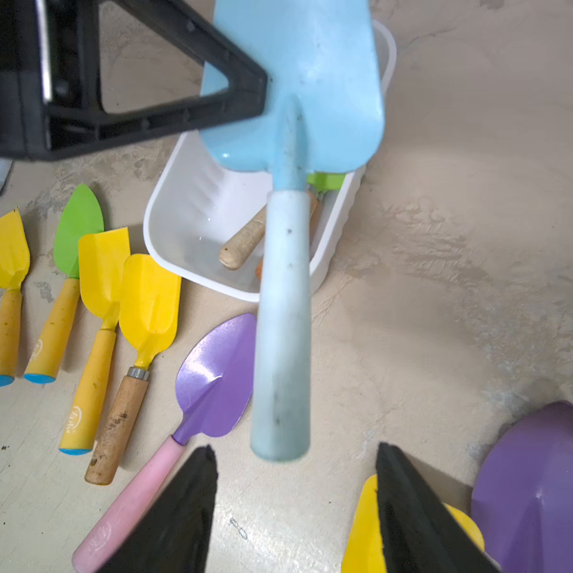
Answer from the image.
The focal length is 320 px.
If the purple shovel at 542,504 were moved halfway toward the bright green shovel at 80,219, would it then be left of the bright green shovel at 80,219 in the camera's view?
no
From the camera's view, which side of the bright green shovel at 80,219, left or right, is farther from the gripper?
left
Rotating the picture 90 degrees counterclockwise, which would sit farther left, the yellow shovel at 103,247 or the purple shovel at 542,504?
the yellow shovel
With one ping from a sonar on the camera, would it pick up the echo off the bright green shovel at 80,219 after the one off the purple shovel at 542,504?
yes
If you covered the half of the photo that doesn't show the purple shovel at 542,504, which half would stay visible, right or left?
right
